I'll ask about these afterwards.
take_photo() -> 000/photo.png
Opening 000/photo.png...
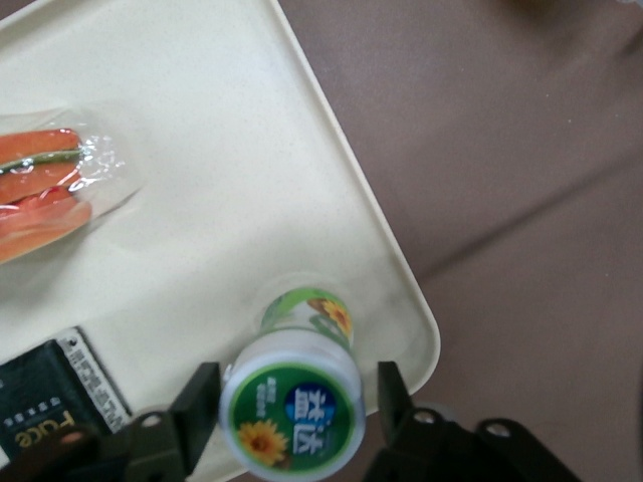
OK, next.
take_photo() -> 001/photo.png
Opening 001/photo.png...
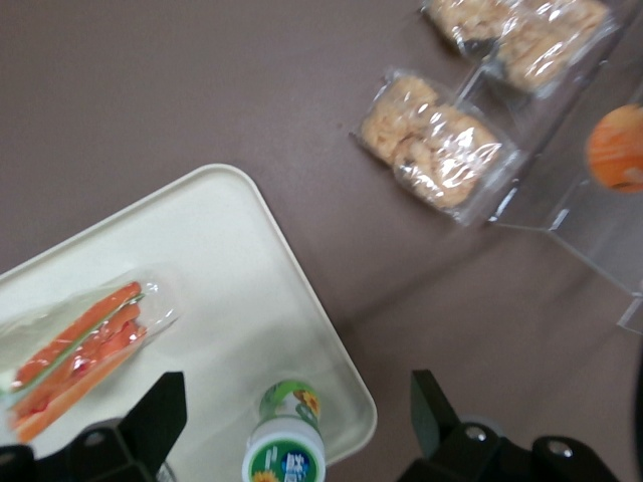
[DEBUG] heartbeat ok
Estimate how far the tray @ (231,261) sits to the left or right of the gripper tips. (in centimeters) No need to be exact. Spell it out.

Left seven centimetres.

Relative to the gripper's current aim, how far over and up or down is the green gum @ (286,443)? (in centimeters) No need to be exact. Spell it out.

Left two centimetres / down nine centimetres.

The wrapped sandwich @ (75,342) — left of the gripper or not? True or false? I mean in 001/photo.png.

True.

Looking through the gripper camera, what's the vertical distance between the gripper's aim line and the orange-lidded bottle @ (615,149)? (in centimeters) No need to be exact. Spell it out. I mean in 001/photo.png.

Up ten centimetres.

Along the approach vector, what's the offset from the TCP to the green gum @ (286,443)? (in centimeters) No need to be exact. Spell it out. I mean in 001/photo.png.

Eight centimetres.

